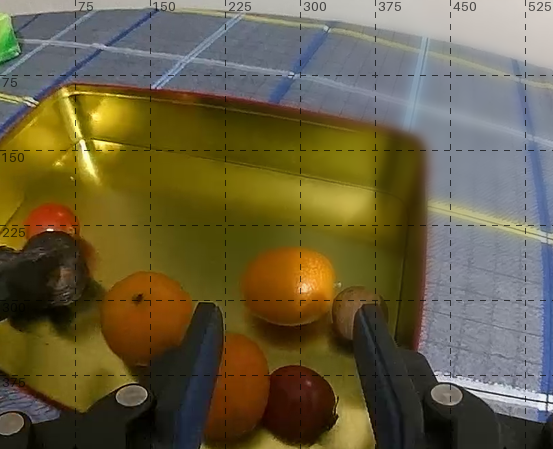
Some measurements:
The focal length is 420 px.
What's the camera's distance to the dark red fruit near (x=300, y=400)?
14.5 cm
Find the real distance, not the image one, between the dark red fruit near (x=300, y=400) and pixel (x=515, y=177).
21.9 cm
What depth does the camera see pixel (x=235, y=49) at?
37.2 cm
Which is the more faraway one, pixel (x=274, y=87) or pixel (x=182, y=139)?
pixel (x=274, y=87)
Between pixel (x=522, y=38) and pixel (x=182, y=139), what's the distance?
48.6 cm
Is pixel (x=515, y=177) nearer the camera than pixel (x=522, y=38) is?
yes
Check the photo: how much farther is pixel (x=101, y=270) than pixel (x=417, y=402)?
13.4 cm
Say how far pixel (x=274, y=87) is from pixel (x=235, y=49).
8.1 cm
